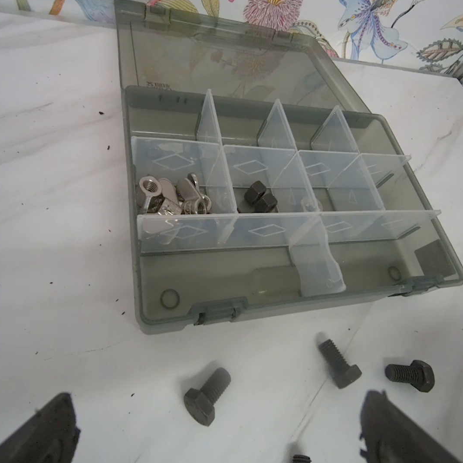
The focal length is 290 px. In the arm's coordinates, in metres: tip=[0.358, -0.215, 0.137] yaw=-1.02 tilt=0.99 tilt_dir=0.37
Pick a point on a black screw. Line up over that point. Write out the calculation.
Black screw: at (207, 396)
Where the gripper would land: (166, 413)
Error right in the image ≈ 0.025 m
Error up in the image ≈ 0.009 m
Image right, in the arm's axes = (cos(yaw), sin(yaw)) = (cos(-1.02), sin(-1.02)) = (0.523, -0.852)
Image up, in the arm's axes = (-sin(yaw), cos(yaw)) = (0.852, 0.523)
Move = error right × image right + error up × image up = 0.025 × (0.523, -0.852) + 0.009 × (0.852, 0.523) = (0.021, -0.017) m
New position = tip + move = (0.358, -0.215) + (0.021, -0.017) = (0.379, -0.232) m
Length of the move = √(0.021² + (-0.017)²) = 0.027 m
Lined up to begin with (within 0.02 m)? 0.027 ≥ 0.02, so no
